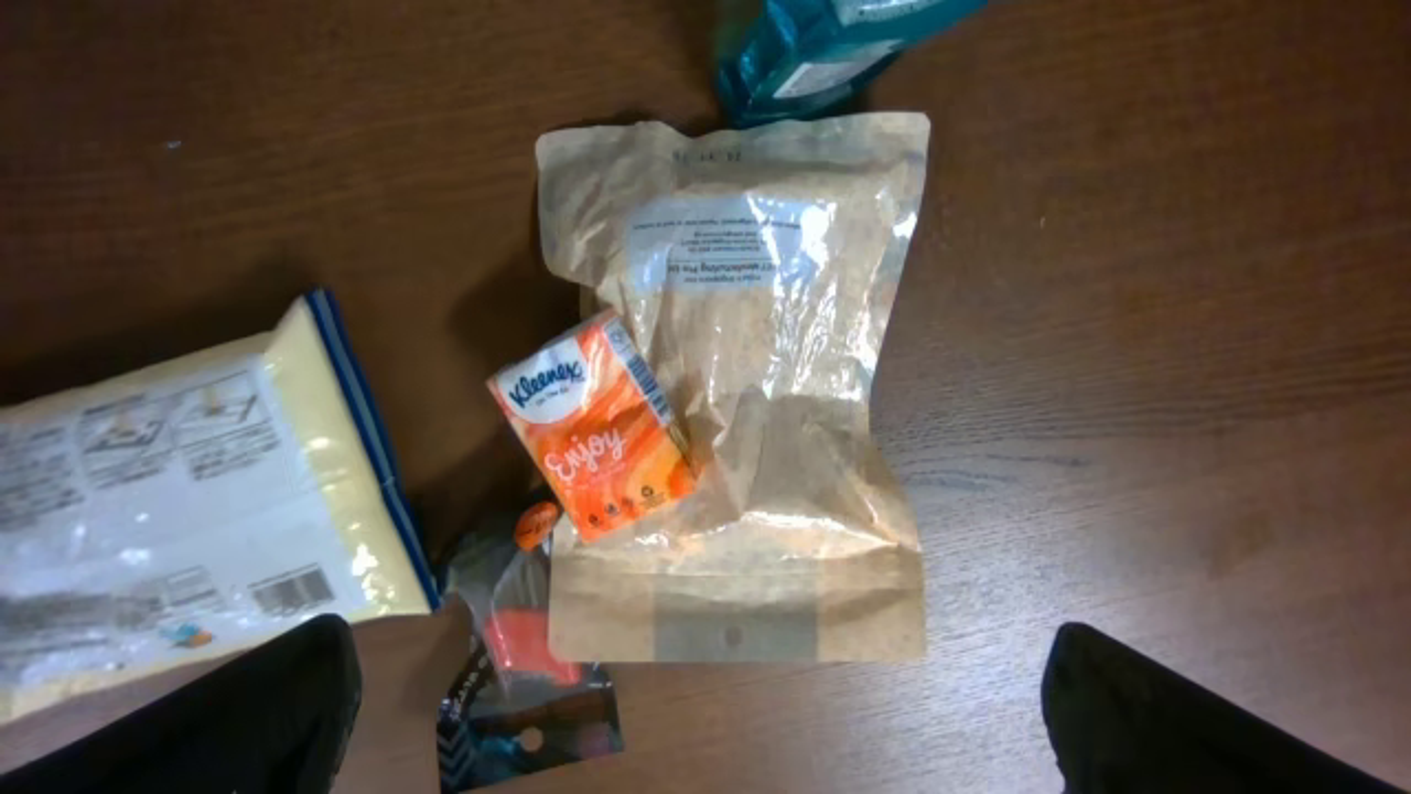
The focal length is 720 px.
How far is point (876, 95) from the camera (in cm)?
29.2
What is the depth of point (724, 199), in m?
0.259
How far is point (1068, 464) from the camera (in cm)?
33.2
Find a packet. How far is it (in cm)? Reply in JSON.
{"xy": [733, 232], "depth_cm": 26.1}
